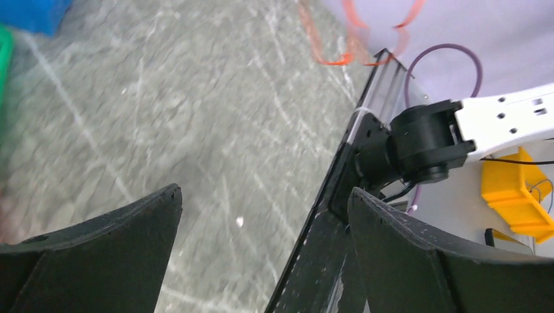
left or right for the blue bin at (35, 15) I'd say left.
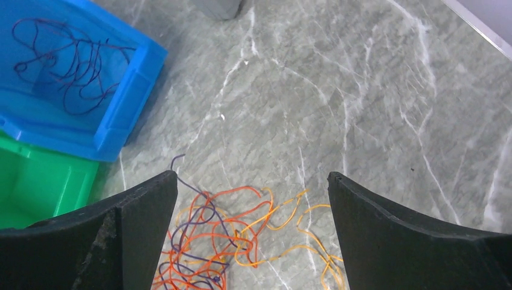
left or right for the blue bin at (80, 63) I'd say left.
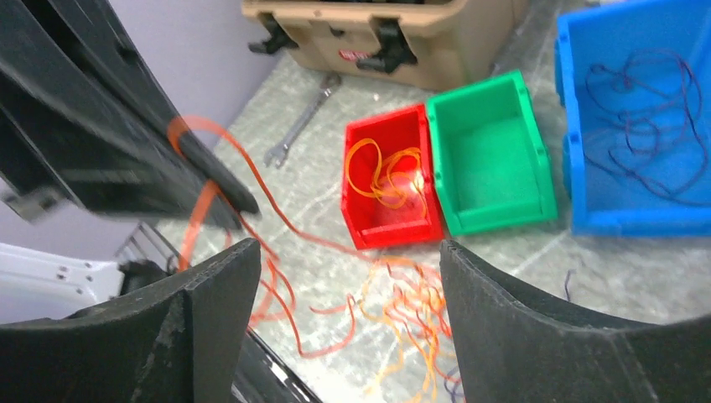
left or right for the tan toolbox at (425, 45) I'd say right.
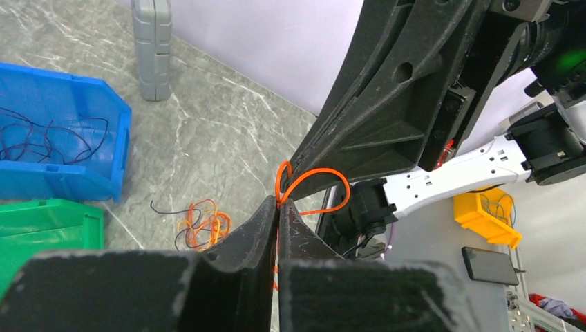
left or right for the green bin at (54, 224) I'd say left.
